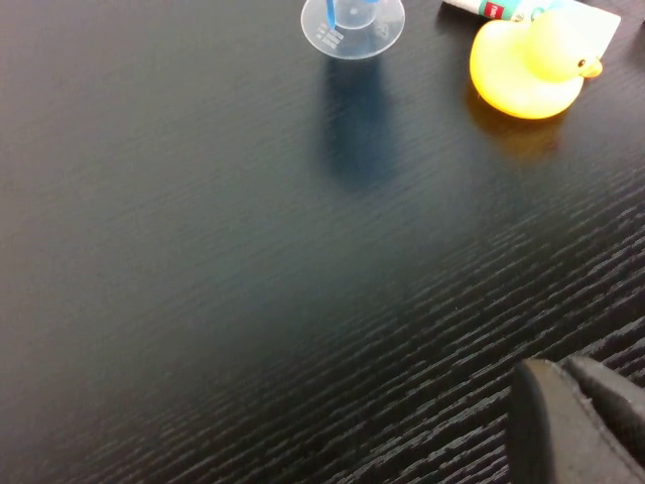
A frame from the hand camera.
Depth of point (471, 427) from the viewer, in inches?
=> 8.5 in
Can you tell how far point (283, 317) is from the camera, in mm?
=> 239 mm
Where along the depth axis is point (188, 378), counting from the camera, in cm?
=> 22.9 cm
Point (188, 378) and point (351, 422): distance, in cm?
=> 6.2 cm
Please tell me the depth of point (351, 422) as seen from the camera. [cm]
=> 21.9 cm
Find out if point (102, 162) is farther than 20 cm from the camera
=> yep
